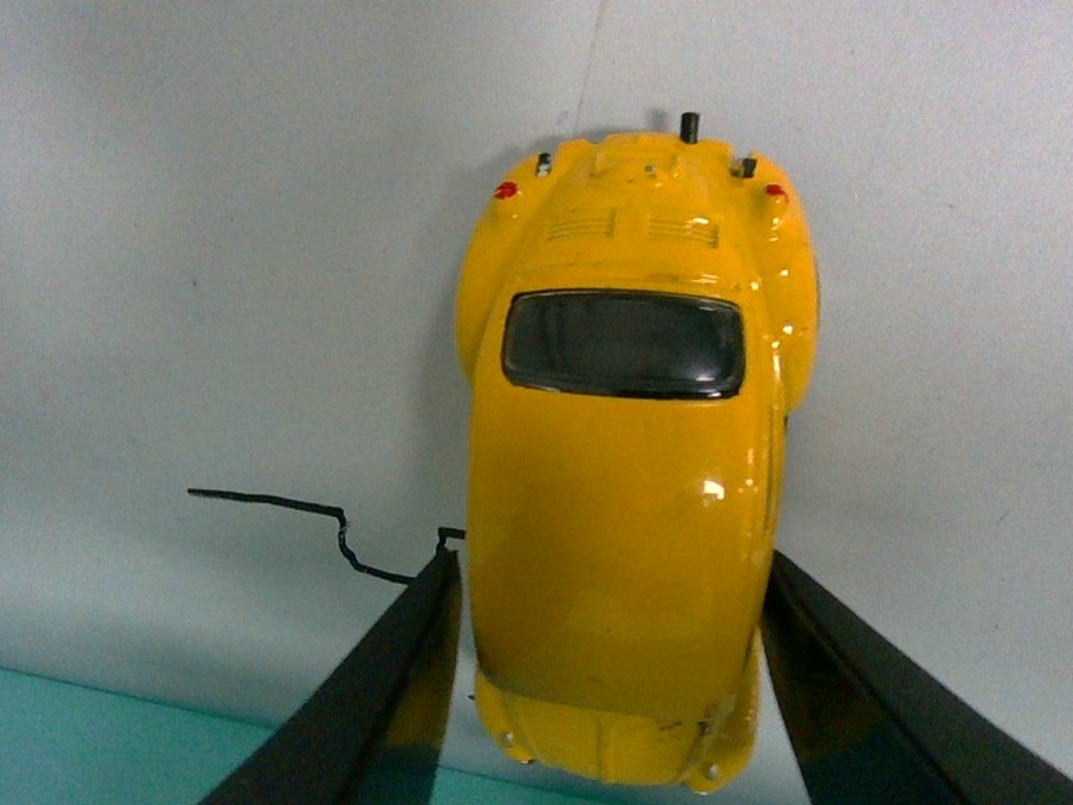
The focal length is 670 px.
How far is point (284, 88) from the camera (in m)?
0.100
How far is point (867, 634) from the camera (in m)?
0.076
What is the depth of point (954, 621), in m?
0.117
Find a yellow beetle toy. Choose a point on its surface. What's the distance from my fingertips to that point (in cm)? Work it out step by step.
Where the fingertips would meet: at (594, 553), depth ≈ 10.2 cm
Yellow beetle toy: at (629, 472), depth ≈ 7.4 cm
Ahead = object depth − fingertip depth = 7.4 − 10.2 = -2.8 cm
Right of the fingertips ≈ 0.2 cm
Down from the fingertips ≈ -1.5 cm
Total distance = √(ahead² + right² + down²) = √((-2.8)² + 0.2² + (-1.5)²) = 3.2 cm
